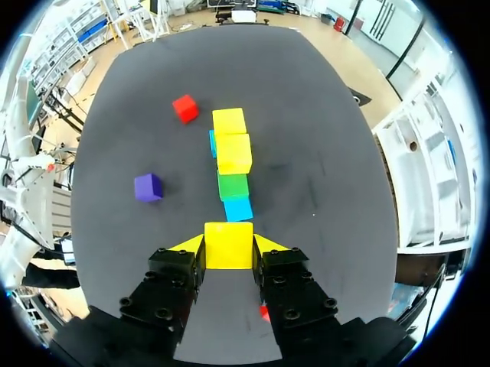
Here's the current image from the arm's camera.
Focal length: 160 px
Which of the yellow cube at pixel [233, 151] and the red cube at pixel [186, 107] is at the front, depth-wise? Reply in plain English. The yellow cube is in front.
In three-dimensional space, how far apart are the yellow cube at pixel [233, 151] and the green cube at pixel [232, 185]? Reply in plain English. About 3.9 centimeters.
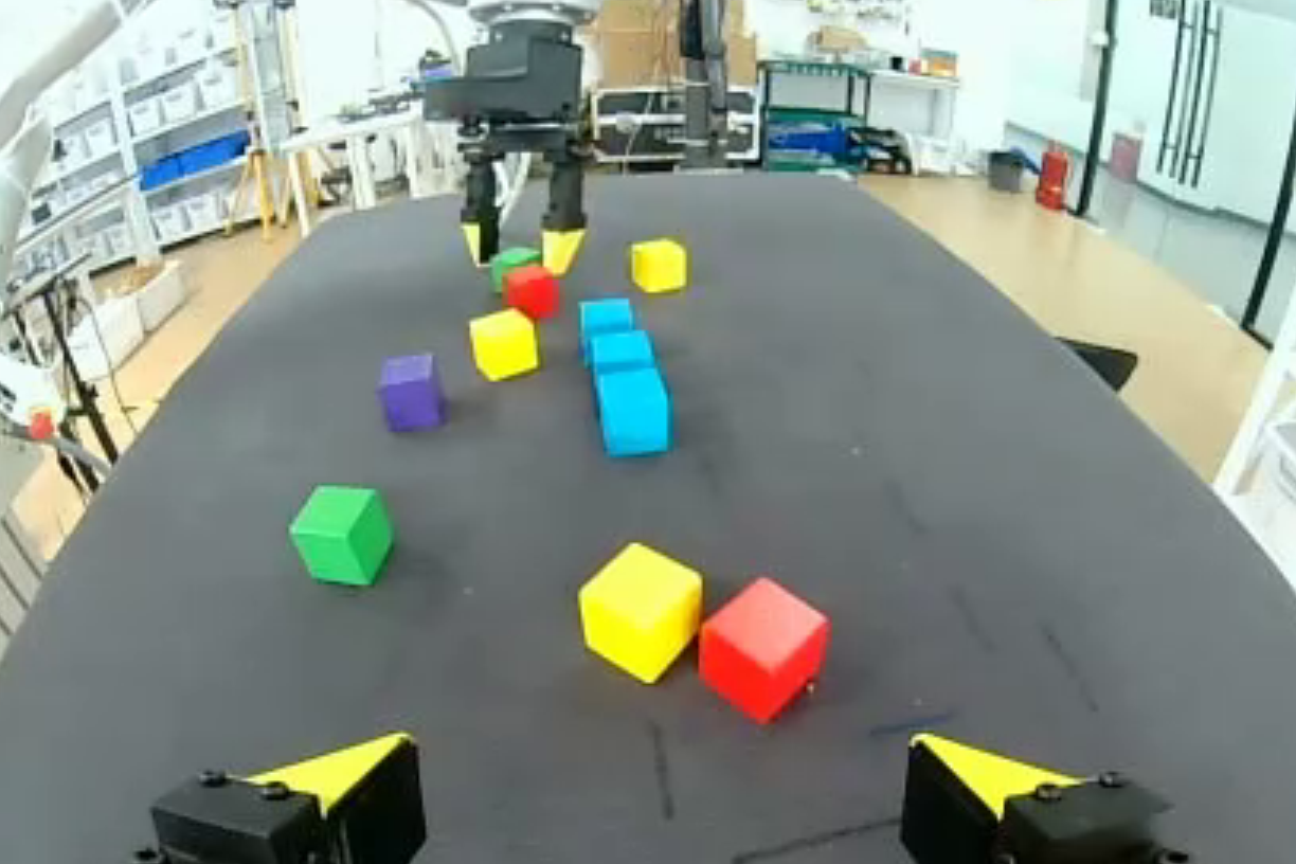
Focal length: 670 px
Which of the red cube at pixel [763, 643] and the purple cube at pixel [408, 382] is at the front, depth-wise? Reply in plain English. The red cube is in front.
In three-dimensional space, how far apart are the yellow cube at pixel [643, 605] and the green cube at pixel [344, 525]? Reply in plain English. About 12.7 centimeters.
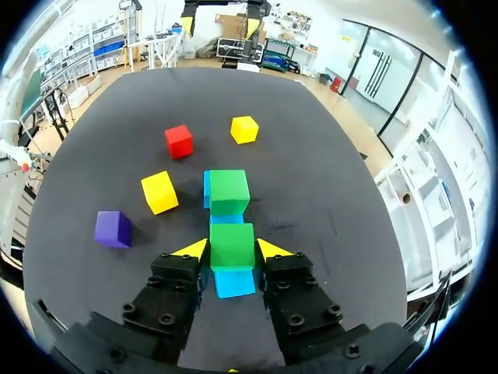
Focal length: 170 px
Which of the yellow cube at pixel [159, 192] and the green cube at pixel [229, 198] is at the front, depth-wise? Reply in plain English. The green cube is in front.
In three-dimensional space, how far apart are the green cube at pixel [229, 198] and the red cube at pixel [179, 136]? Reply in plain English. About 12.1 centimeters.
